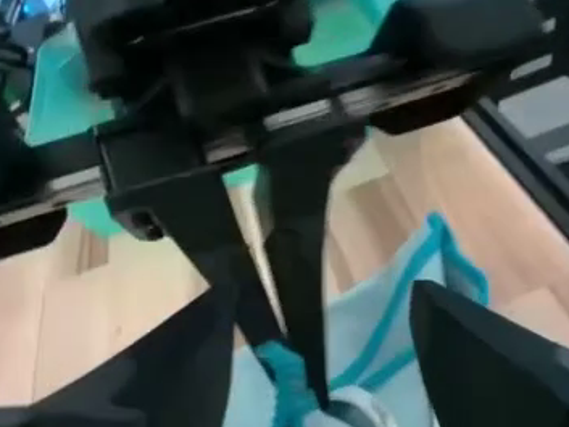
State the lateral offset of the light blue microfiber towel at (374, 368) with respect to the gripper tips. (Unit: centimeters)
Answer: right 3.3
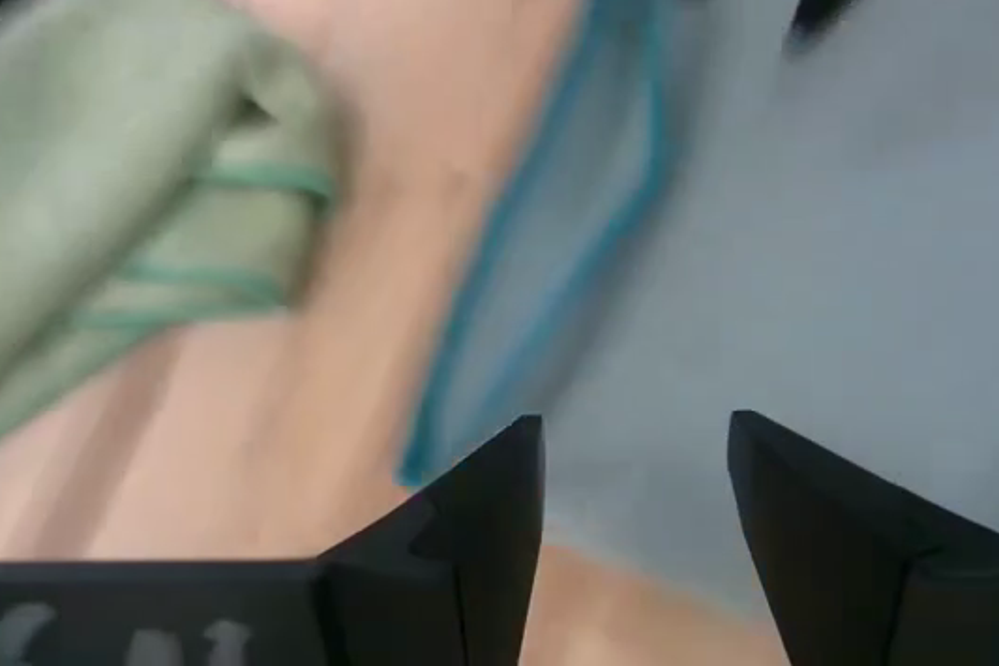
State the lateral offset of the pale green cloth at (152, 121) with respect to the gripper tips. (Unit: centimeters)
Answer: left 15.8
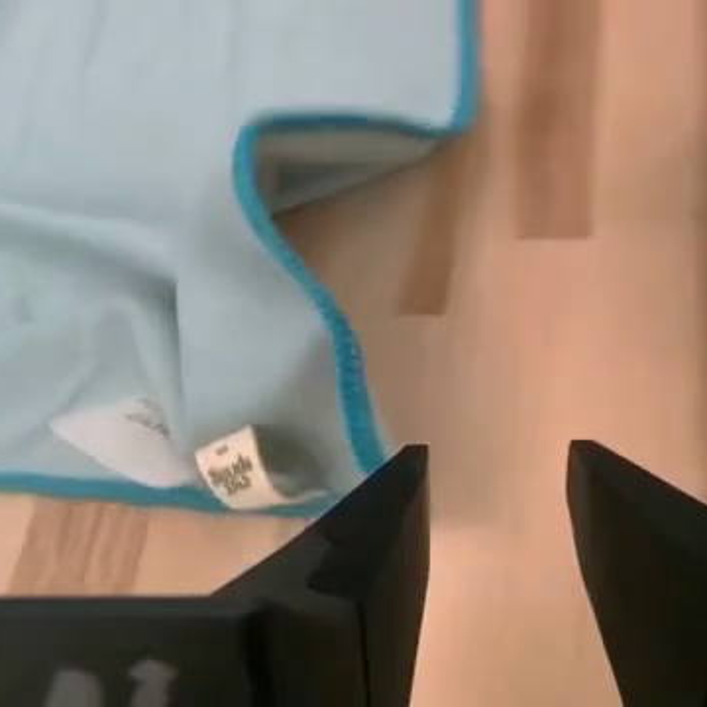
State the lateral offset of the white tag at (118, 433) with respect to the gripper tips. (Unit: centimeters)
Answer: left 11.6
